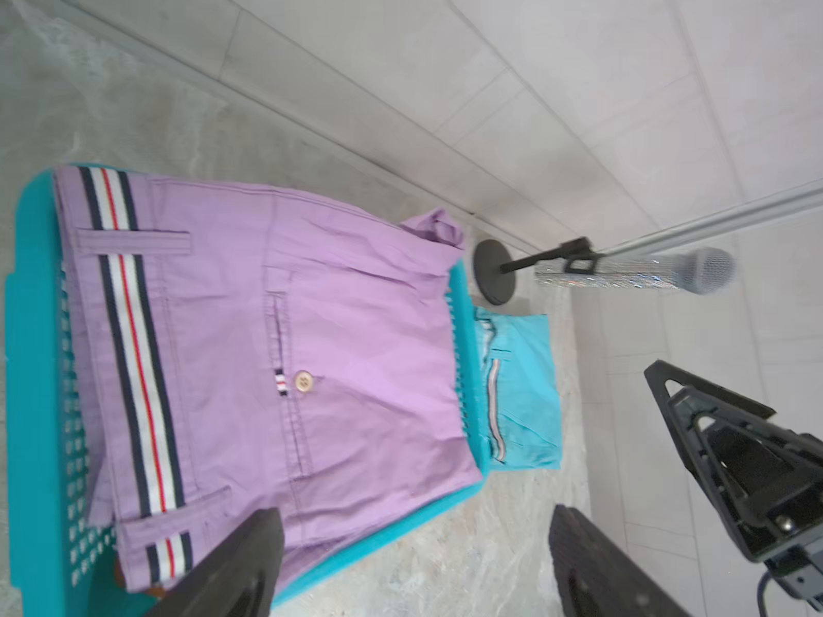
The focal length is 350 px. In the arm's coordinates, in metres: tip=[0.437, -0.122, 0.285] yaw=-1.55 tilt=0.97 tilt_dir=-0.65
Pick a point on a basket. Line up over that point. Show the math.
Basket: at (60, 551)
Where the gripper would land: (242, 448)
Offset right in the picture: about -0.076 m
Offset up in the picture: about -0.037 m
Picture right, in the arm's axes = (cos(yaw), sin(yaw)) = (cos(-1.55), sin(-1.55)) = (0.021, -1.000)
Picture up, in the arm's axes = (-sin(yaw), cos(yaw)) = (1.000, 0.021)
Move = offset right * picture right + offset up * picture up = -0.076 * (0.021, -1.000) + (-0.037) * (1.000, 0.021) = (-0.039, 0.075) m
New position = tip + move = (0.437, -0.122) + (-0.039, 0.075) = (0.398, -0.047) m
Distance to move = sqrt((-0.039)^2 + 0.075^2) = 0.085 m
Lined up before the move (within 0.02 m)? 0.085 >= 0.02, so no
